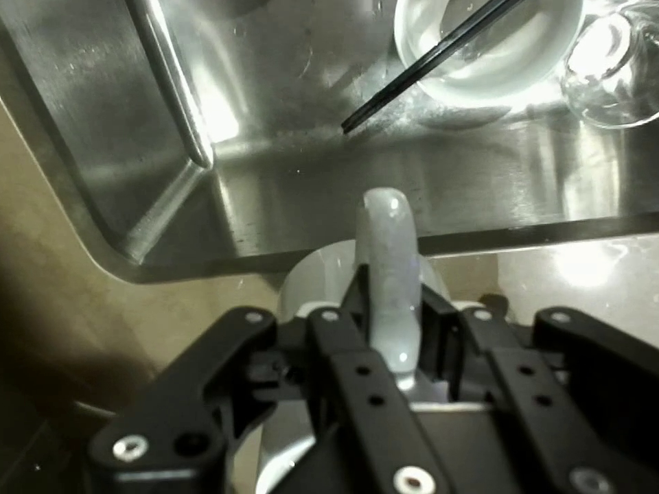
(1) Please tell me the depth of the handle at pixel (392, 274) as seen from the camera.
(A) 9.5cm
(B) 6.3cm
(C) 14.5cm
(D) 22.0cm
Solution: C
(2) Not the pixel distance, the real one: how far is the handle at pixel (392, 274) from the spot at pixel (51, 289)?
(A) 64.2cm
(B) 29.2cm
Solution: B
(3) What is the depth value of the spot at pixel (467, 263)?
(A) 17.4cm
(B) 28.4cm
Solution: B
